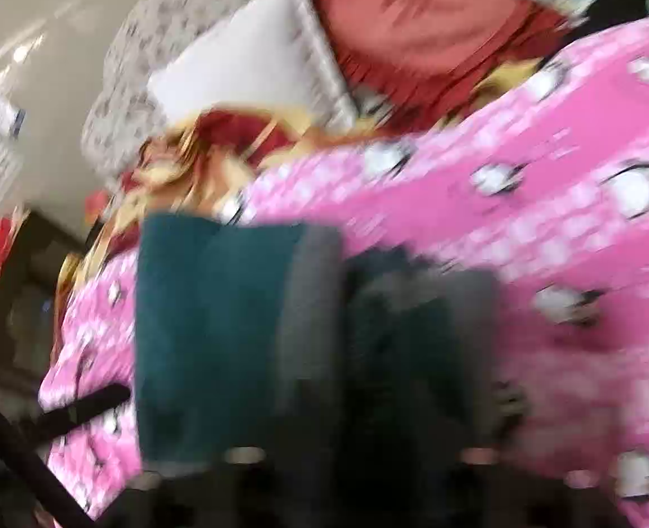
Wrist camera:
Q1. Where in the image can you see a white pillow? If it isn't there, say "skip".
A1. (252, 62)

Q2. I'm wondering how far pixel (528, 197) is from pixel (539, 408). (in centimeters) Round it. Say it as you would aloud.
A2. Eighteen centimetres.

